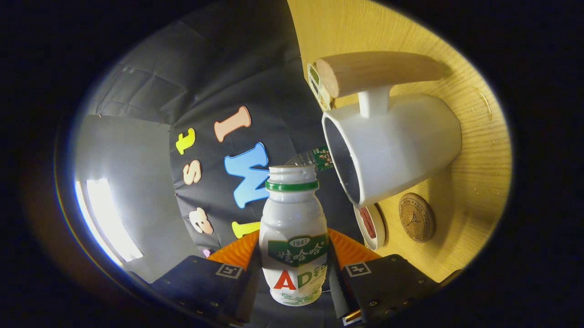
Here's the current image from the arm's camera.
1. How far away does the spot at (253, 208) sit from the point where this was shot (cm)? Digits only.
82.3
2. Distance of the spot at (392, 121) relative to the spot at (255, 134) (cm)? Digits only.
89.8
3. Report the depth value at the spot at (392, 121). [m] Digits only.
0.062
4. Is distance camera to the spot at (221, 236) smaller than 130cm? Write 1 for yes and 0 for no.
1
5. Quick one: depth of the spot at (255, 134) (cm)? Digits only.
87.8
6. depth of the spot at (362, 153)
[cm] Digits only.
6.4
